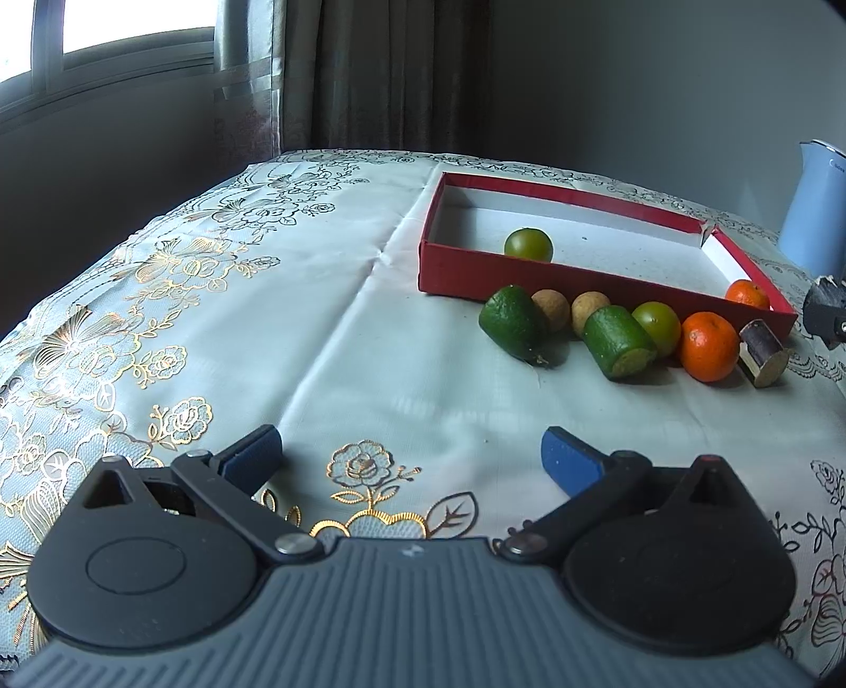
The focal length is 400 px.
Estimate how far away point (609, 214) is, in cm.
35.9
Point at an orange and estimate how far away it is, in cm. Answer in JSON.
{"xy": [709, 345], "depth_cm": 17.6}
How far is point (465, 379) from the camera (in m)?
0.186
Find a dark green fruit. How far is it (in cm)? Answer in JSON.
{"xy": [512, 321], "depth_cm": 19.3}
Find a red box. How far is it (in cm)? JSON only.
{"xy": [471, 216], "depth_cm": 35.7}
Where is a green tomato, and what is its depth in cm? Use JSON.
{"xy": [527, 242], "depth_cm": 25.0}
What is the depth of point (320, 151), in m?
0.630
